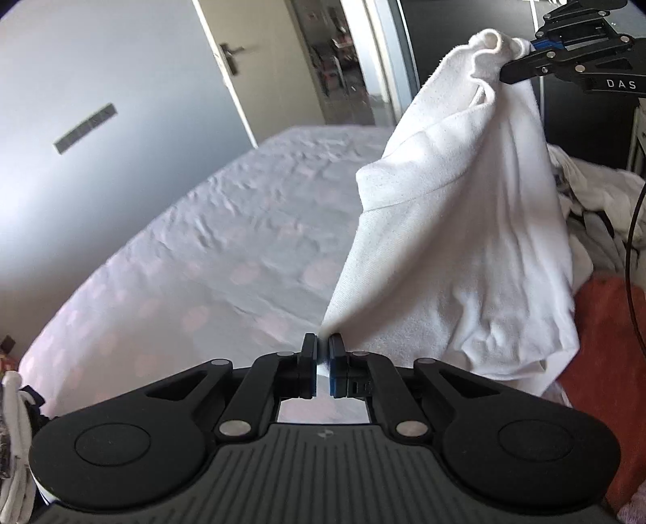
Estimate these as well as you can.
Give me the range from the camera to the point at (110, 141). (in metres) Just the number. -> 1.39
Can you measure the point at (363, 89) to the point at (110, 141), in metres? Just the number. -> 3.62
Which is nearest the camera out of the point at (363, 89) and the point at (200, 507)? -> point at (200, 507)
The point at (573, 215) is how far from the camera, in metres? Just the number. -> 0.44
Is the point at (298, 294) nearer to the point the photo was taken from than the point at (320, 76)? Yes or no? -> Yes.
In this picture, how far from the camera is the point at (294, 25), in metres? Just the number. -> 1.85
